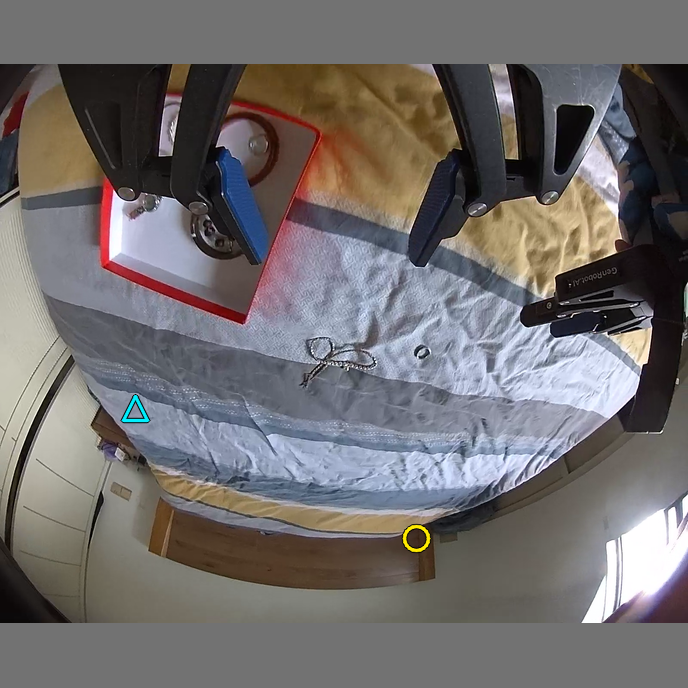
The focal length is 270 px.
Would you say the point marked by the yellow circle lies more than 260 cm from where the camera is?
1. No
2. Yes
1. No

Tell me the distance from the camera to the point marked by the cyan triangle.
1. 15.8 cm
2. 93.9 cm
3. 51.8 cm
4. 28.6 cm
3. 51.8 cm

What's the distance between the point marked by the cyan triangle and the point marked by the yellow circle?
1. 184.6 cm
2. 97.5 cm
1. 184.6 cm

